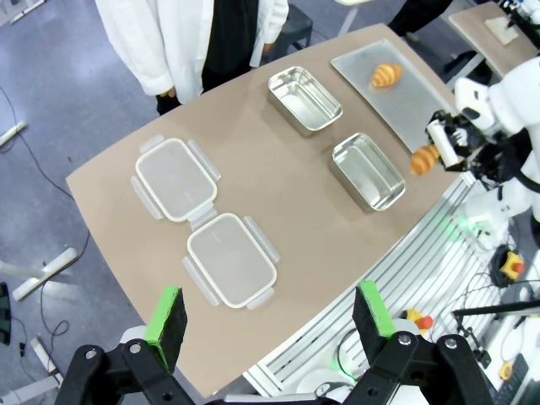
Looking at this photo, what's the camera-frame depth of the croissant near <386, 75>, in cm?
83.1 centimetres, roughly.
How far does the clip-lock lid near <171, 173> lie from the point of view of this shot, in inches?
That's 26.3 inches.
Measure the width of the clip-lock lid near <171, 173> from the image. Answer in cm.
Probably around 13.0 centimetres.
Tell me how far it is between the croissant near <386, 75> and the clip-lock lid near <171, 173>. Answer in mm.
684 millimetres or so.
